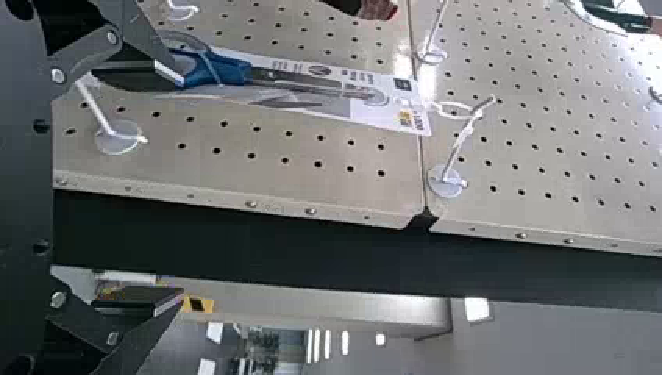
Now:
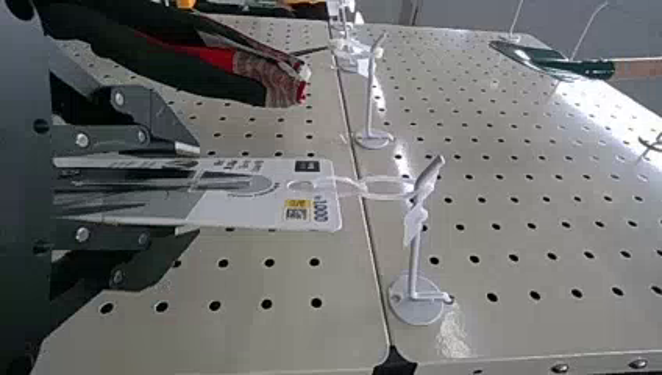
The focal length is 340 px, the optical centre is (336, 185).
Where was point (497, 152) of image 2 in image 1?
[528, 83]
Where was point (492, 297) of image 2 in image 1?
[493, 189]
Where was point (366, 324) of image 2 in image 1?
[411, 191]
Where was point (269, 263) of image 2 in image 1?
[350, 142]
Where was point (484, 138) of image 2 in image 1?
[521, 68]
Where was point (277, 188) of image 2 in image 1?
[389, 101]
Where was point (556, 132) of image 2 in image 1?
[583, 71]
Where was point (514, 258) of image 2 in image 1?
[515, 167]
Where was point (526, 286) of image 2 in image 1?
[517, 186]
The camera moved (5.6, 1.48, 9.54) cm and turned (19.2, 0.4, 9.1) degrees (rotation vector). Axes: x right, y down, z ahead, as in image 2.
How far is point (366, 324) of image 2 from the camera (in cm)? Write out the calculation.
In image 1: (411, 191)
Lens distortion: small
Corrected for the turn = (411, 191) rotated by (-19.2, -0.4, -9.1) degrees = (422, 297)
Shift in x = 422 - 366 = 56 px
Pixels from centre = 422 - 336 = 86 px
Depth = (focal length * move right - pixels from centre * move ahead) / shift = (340 * 5.6 - 86 * 9.54) / 56 = (1904 - 820.44) / 56 = 1083.56 / 56 = 19.3 cm
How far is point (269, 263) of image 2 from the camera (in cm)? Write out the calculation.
In image 1: (350, 142)
Lens distortion: small
Corrected for the turn = (350, 142) rotated by (-19.2, -0.4, -9.1) degrees = (350, 255)
Shift in x = 350 - 269 = 81 px
Pixels from centre = 350 - 336 = 14 px
Depth = (focal length * move right - pixels from centre * move ahead) / shift = (340 * 5.6 - 14 * 9.54) / 81 = (1904 - 133.56) / 81 = 1770.44 / 81 = 21.9 cm
